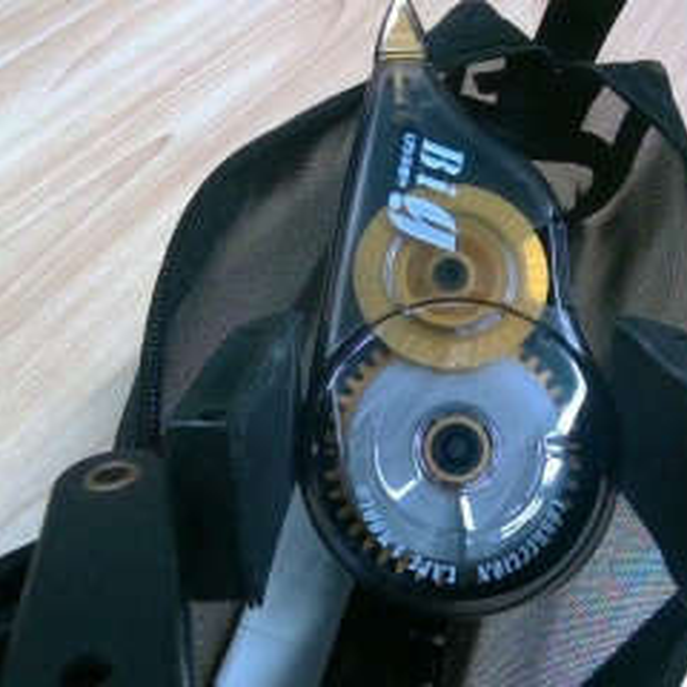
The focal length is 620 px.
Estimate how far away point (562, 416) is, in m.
0.092
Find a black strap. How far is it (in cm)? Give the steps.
Location: (576, 35)
Edge pixels: (539, 31), (608, 31)
Span in the image = 608 - 539 = 69 px
Physical span ≈ 1.7 cm
Distance = focal length · physical span / span in the image = 620 · 1.7 / 69 = 15.3 cm
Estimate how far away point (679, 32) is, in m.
0.261
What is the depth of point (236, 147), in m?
0.209
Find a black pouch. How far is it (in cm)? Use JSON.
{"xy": [565, 110], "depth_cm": 15.8}
